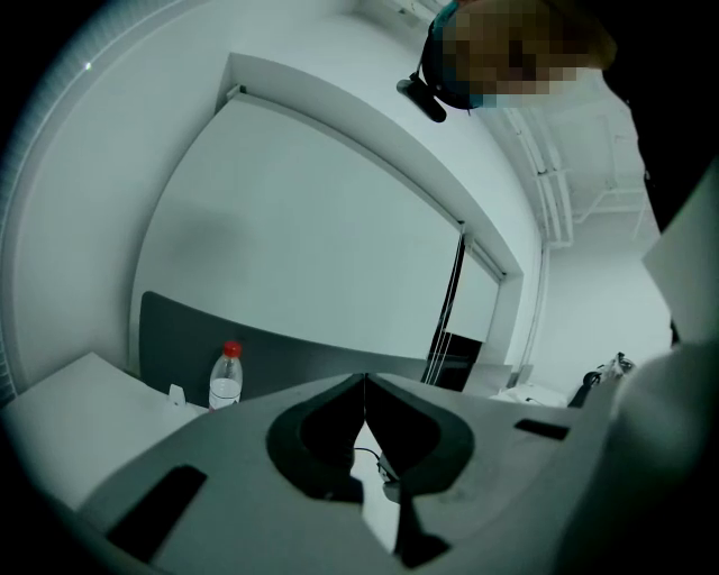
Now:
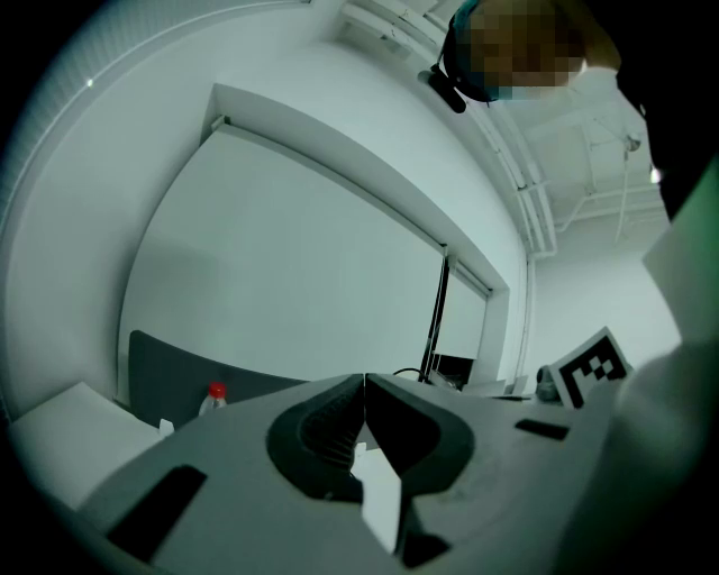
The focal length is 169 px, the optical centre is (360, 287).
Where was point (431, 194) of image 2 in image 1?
[452, 169]
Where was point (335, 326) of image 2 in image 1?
[351, 294]
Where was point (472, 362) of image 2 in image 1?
[481, 344]
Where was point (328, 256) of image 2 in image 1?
[347, 224]
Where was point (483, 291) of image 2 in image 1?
[497, 274]
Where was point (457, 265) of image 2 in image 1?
[473, 245]
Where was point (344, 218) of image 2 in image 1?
[363, 187]
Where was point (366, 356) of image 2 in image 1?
[380, 327]
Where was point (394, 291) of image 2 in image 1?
[411, 264]
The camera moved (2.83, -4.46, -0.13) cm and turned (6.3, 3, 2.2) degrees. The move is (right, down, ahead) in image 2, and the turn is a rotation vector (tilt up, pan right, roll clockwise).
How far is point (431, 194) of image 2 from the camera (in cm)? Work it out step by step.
Same point in image 1: (452, 169)
Lens distortion: too large to triangulate
Estimated depth ≈ 65.9 cm
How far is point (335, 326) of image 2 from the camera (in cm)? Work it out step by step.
Same point in image 1: (351, 294)
Lens distortion: small
With the camera's turn undone = (351, 294) rotated by (-6.3, -3, -2.2) degrees = (343, 313)
Shift in y = 313 - 326 = -13 px
Pixels from centre = 313 - 287 = 26 px
Depth = (focal length · move down - pixels from centre · move ahead) / shift = (169 · (-4.46) - 26 · (-0.13)) / (-13) = (-753.74 - (-3.38)) / (-13) = -750.36 / (-13) = 57.7 cm
